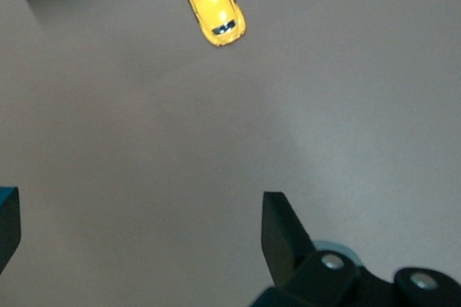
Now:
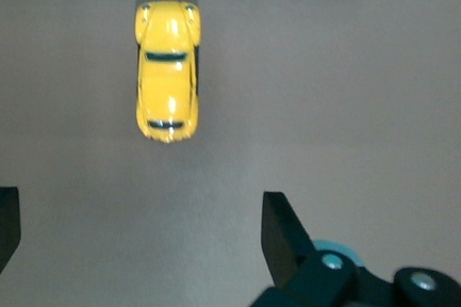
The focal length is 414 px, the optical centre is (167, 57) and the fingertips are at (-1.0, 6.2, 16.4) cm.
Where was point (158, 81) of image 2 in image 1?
[205, 2]
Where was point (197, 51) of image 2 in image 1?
out of view
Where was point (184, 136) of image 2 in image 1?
[240, 32]
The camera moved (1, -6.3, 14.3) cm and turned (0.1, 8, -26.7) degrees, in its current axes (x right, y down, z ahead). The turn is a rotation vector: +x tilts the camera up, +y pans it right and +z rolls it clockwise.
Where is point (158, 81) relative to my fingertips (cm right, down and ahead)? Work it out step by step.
Same point in image 1: (205, 2)
Lens distortion: small
Corrected for the turn = (205, 2) rotated by (-0.1, -8, 26.7) degrees = (169, 13)
Disparity in y = 13 − 81 = -68 px
Pixels from centre = 13 − 57 = -44 px
Depth = (focal length × move down − pixels from centre × move ahead) / disparity = (414 × (-6.3) − (-44) × 14.3) / (-68) = (-2608.2 − (-629.2)) / (-68) = -1979 / (-68) = 29.1 cm
Right of the camera = (x − centre x) × depth / focal length = (158 − 167) × 29.1 / 414 = -0.6 cm
Down from the camera = (y − centre y) × depth / focal length = (81 − 57) × 29.1 / 414 = 1.7 cm
From the fingertips = (right, down, depth) − fingertips = (-0.6, 1.7, 29.1) − (-1.0, 6.2, 16.4) = (0.4, -4.5, 12.7) cm
Between the fingers? no
